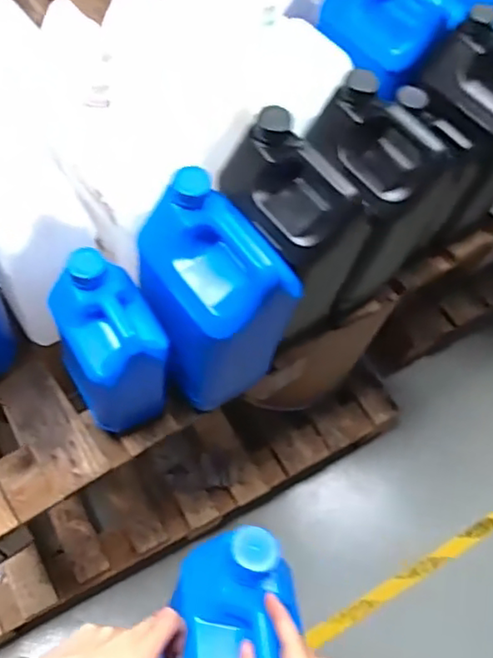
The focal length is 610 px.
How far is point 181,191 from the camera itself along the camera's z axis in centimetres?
67.9

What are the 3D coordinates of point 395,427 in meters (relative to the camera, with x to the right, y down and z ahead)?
(0.388, 0.267, 1.662)

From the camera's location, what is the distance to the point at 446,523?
161.4cm

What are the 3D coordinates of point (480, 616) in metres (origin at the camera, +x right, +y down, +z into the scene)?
(0.595, 0.746, 1.609)

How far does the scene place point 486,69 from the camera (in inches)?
35.68

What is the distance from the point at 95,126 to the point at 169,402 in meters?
0.39

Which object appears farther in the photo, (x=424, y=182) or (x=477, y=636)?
(x=477, y=636)

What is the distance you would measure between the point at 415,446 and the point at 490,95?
98.5 cm

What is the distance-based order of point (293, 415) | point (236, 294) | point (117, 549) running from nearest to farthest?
point (236, 294) < point (117, 549) < point (293, 415)

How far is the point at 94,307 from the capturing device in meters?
0.68

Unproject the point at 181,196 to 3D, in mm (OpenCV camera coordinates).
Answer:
(-73, -142, 680)

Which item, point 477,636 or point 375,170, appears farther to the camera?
point 477,636

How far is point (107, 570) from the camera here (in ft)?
4.06

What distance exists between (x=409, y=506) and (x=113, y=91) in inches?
50.43

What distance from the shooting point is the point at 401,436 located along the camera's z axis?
165.8 centimetres

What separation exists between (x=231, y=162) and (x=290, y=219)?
0.11m

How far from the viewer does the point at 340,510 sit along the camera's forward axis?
1621 mm

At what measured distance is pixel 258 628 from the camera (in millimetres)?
469

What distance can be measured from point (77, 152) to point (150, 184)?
0.10 metres

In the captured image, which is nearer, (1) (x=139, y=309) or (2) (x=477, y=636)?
(1) (x=139, y=309)

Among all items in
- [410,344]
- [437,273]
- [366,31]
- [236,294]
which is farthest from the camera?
[410,344]

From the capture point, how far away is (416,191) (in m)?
0.77

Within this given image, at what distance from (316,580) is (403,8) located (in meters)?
1.27
